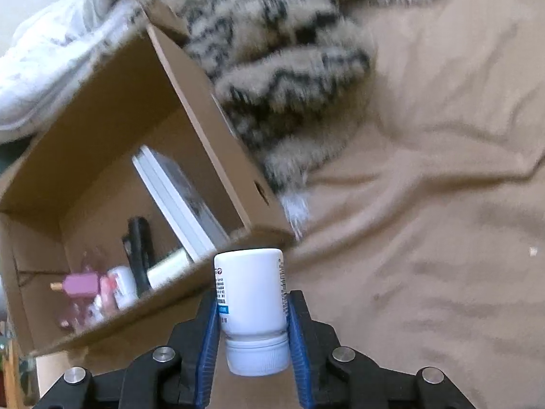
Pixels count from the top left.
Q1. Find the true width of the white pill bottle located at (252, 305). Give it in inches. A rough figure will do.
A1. 1

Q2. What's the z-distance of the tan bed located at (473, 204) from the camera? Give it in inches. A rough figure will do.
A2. 6

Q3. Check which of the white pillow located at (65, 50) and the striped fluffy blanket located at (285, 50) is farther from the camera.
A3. white pillow

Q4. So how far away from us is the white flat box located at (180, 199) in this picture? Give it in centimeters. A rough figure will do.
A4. 22

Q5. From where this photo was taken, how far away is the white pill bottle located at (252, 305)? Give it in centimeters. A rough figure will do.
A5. 10

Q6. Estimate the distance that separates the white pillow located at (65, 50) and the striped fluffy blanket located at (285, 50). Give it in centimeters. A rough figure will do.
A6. 60

